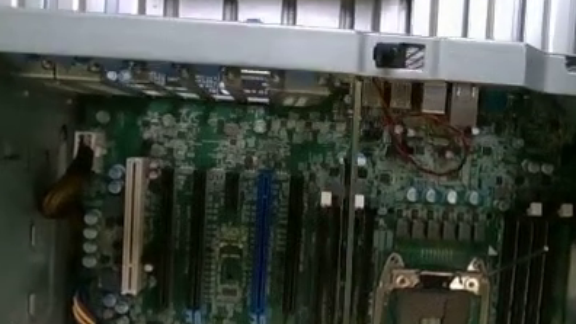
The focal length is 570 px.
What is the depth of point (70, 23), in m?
0.212
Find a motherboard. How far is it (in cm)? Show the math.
Position in the image: (214, 240)
Endpoints: (80, 262), (501, 240)
Apparent size = sqrt((501 - 80)^2 + (262 - 240)^2) = 422 px
True size: about 27.5 cm
Distance = focal length * true size / apparent size = 570 * 27.5 / 422 = 37.1 cm
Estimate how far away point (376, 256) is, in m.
0.376
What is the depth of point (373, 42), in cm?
22.0
